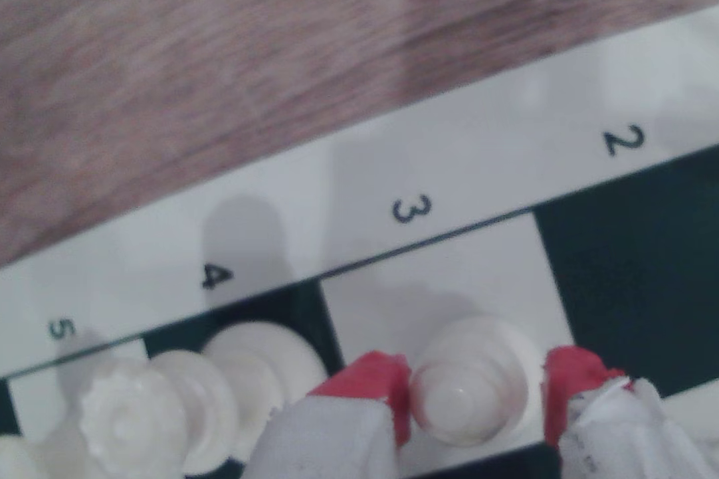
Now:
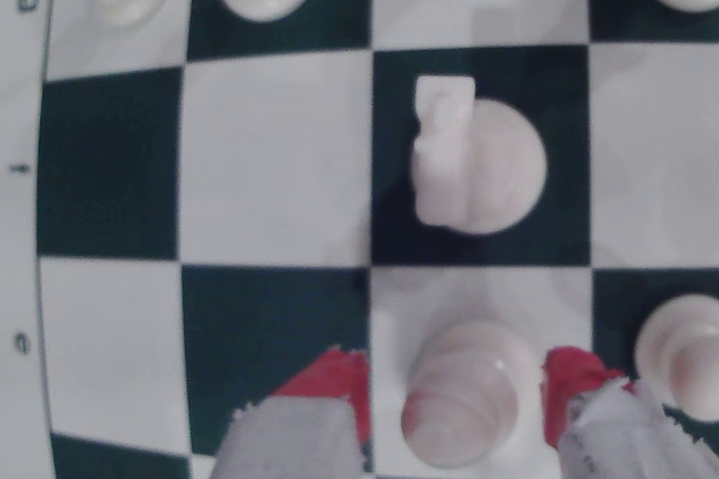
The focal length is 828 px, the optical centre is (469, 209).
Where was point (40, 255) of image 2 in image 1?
out of view
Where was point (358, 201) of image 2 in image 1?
out of view
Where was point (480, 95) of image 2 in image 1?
out of view
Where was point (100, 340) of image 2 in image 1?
out of view
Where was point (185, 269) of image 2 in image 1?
out of view
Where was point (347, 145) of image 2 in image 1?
out of view
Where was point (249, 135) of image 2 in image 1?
out of view
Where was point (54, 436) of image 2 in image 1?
out of view
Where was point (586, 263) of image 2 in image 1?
out of view
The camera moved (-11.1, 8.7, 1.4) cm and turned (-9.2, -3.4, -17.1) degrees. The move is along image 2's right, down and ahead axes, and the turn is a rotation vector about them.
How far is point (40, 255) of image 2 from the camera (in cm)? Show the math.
Match in image 1: out of view, so can't triangulate
Depth by eye ≈ 14.9 cm
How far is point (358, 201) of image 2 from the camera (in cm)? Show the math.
Match in image 1: out of view, so can't triangulate
Depth by eye ≈ 14.0 cm
